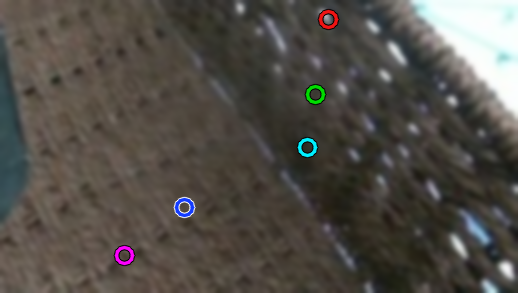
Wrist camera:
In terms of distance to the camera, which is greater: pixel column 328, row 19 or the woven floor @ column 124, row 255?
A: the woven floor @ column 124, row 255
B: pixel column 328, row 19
A
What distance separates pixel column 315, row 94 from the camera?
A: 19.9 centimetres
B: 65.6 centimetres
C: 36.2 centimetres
A
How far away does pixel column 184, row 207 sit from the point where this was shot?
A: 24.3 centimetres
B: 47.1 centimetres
A
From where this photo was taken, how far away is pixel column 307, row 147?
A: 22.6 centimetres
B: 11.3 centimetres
A
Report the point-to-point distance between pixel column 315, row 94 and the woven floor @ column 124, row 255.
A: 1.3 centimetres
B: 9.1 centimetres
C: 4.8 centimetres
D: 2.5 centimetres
B
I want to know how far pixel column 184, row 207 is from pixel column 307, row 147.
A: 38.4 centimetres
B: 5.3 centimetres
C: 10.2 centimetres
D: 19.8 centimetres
B
